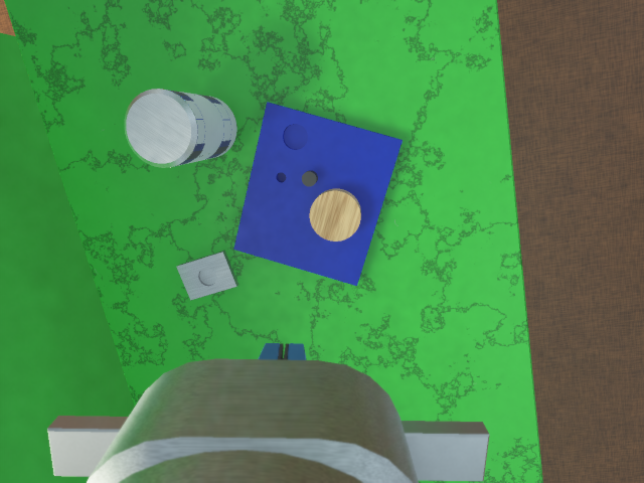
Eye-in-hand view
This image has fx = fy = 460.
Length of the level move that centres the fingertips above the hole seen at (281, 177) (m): 0.08
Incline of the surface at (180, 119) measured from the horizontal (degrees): 0
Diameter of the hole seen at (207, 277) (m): 0.02
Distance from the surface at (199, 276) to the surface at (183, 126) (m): 0.22
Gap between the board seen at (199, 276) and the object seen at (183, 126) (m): 0.11
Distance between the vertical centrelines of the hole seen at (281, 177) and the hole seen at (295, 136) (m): 0.05
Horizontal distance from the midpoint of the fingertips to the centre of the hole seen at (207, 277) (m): 0.19
